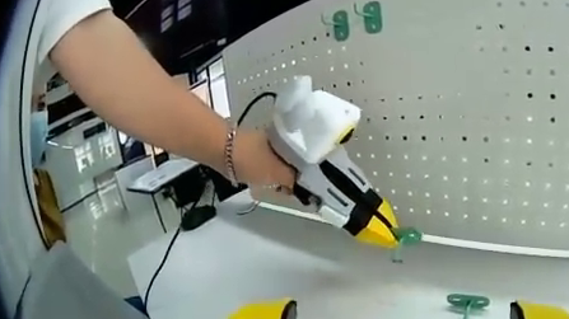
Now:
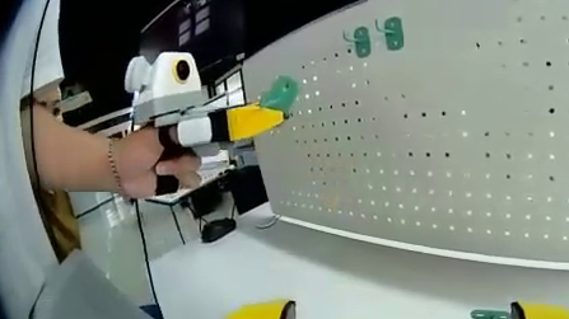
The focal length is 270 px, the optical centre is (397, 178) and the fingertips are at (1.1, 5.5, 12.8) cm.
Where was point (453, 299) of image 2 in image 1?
[430, 284]
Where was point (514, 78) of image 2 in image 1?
[494, 62]
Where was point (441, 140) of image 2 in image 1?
[417, 123]
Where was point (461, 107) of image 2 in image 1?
[439, 91]
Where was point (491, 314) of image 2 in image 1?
[468, 299]
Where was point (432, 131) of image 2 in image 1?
[408, 115]
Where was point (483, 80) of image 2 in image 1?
[461, 64]
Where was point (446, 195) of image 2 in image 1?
[422, 178]
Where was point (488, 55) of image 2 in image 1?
[467, 39]
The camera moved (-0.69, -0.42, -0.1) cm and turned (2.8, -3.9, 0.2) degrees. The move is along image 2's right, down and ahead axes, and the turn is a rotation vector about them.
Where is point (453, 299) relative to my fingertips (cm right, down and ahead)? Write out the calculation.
In image 1: (430, 284)
Lens distortion: too large to triangulate
Depth by eye ≈ 29.4 cm
Right of the camera ≈ 6.7 cm
Down from the camera ≈ 14.5 cm
From the fingertips = (right, down, depth) - fingertips = (6.7, 14.5, 29.4) - (1.1, 5.5, 12.8) = (5.6, 9.0, 16.6) cm
Between the fingers? no
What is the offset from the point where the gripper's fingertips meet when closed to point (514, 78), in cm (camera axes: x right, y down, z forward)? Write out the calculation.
In image 1: (494, 62)
Lens distortion: too large to triangulate
Depth by eye ≈ 26.0 cm
Right of the camera ≈ 12.8 cm
Down from the camera ≈ -11.0 cm
From the fingertips = (right, down, depth) - fingertips = (12.8, -11.0, 26.0) - (1.1, 5.5, 12.8) = (11.7, -16.5, 13.2) cm
Between the fingers? no
